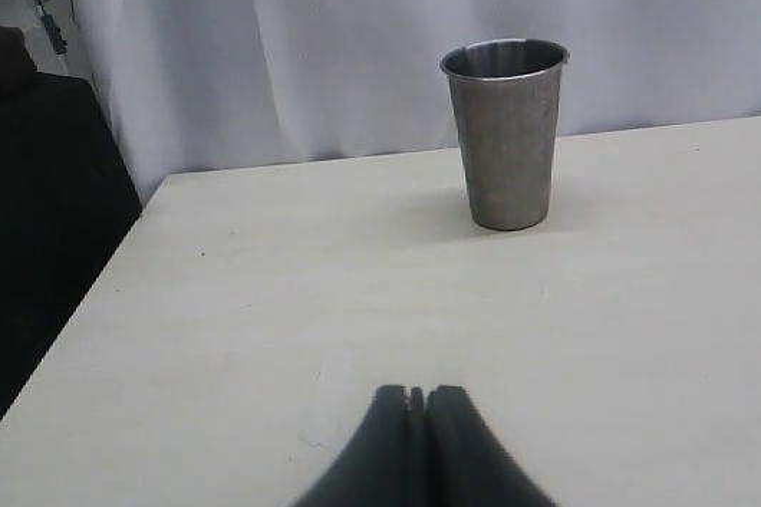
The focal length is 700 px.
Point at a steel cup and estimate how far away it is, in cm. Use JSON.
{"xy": [506, 131], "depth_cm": 48.7}
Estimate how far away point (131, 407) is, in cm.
41.2
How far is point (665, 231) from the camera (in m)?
0.513
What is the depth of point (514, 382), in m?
0.394
